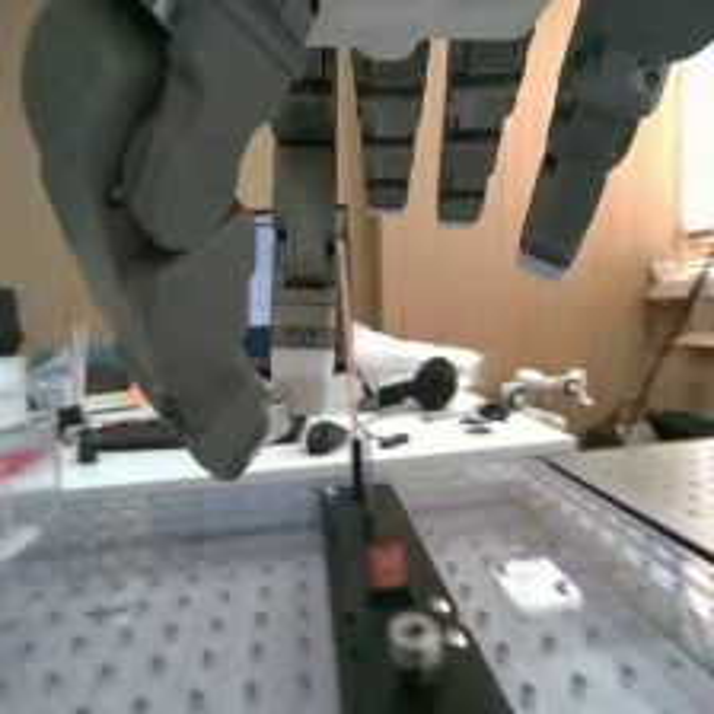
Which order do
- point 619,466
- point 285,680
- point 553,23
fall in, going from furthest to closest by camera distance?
point 553,23
point 619,466
point 285,680

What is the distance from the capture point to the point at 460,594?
0.262 meters

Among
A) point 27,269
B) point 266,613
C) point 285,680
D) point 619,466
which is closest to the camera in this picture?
point 285,680

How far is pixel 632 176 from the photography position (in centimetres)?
300.8

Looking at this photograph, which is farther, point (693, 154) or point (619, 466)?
point (693, 154)

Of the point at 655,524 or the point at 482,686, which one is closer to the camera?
the point at 482,686

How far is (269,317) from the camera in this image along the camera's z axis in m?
1.088

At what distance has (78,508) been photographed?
0.414m

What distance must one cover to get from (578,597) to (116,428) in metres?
1.024

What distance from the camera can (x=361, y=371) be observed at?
116.7cm

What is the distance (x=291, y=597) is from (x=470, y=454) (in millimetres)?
563

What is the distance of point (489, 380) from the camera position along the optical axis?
2.819m

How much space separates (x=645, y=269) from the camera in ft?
9.960

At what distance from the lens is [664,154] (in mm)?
3057

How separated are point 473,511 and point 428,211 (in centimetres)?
251.1

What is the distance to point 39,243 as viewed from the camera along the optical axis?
8.659 ft

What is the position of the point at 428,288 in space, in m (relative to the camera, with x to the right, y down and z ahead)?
(0.420, -0.316, 2.739)

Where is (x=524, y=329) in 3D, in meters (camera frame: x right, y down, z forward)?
(1.069, -0.127, 2.867)

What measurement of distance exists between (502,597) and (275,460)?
56.7 centimetres

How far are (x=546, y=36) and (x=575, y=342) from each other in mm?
1565

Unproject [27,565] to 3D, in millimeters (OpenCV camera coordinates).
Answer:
(-245, 116, 318)

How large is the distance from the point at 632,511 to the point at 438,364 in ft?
2.382

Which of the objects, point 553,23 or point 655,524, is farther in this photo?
point 553,23
